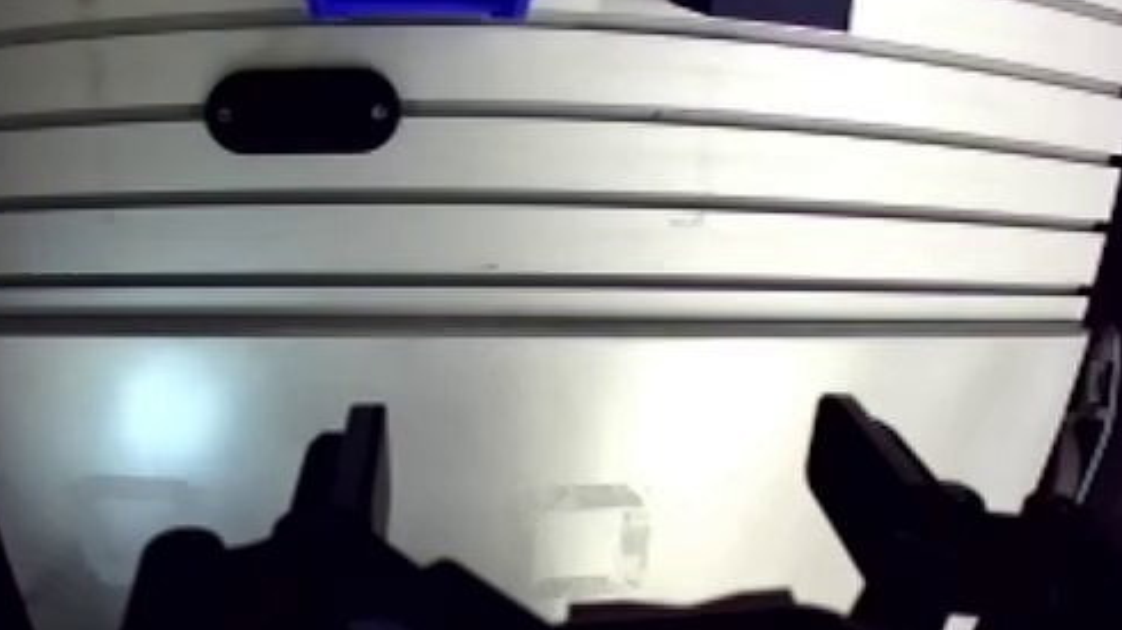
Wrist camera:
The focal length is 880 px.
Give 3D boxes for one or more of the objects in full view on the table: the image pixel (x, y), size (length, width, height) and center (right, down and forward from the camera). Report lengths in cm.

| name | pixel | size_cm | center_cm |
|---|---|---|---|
| black oval plate | [257, 111] | [10.3, 4.1, 2.1] | [-13.3, -10.8, 43.7] |

